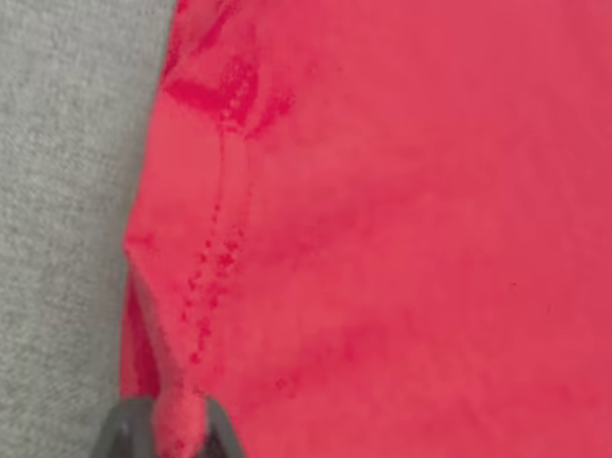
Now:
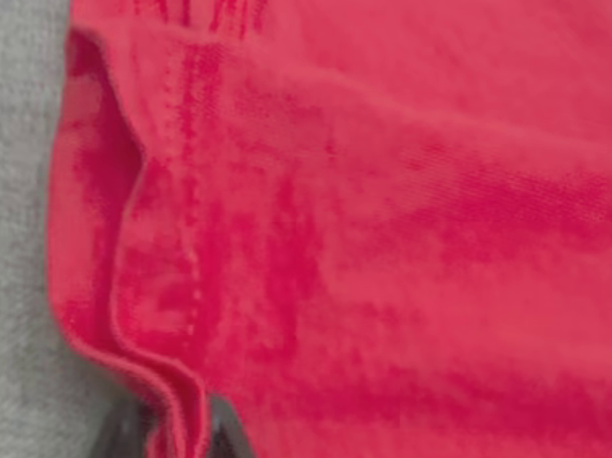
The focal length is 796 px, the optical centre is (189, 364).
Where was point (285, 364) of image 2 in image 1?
[296, 12]
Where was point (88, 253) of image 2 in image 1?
out of view
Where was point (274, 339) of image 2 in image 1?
[292, 0]
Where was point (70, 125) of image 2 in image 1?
out of view
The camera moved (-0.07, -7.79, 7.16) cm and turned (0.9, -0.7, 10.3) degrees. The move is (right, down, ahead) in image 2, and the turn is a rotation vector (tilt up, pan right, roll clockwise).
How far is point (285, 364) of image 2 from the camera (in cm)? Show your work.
Same point in image 1: (296, 12)
Lens distortion: small
With the camera's turn undone = (296, 12) rotated by (-0.9, 0.7, -10.3) degrees = (242, 12)
Disparity in y = 12 − 364 = -352 px
Pixels from centre = 12 − 364 = -352 px
Depth = (focal length × move down − pixels from centre × move ahead) / disparity = (796 × (-7.79) − (-352) × 7.16) / (-352) = (-6200.84 − (-2520.32)) / (-352) = -3680.52 / (-352) = 10.5 cm
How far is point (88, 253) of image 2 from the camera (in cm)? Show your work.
Same point in image 1: out of view, so can't triangulate
Depth by eye ≈ 10.6 cm
